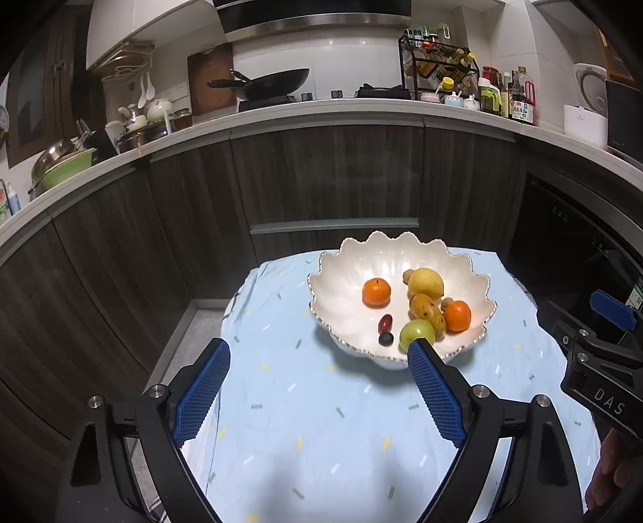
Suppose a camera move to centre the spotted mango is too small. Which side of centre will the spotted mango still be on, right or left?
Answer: Right
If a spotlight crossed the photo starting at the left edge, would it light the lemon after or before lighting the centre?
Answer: After
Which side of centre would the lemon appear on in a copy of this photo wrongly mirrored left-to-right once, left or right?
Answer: Left
